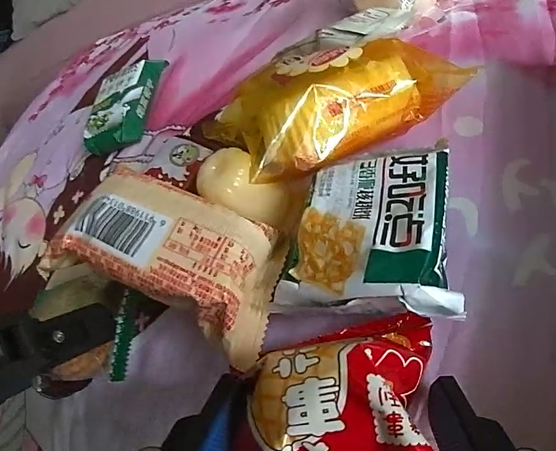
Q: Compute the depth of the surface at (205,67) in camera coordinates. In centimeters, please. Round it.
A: 28
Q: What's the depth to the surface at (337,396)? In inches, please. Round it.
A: 4
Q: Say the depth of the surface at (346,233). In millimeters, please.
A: 131
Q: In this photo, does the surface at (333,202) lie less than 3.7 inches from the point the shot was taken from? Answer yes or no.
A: No
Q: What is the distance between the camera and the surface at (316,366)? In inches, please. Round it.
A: 4
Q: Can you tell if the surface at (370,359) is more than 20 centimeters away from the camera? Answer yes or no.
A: No
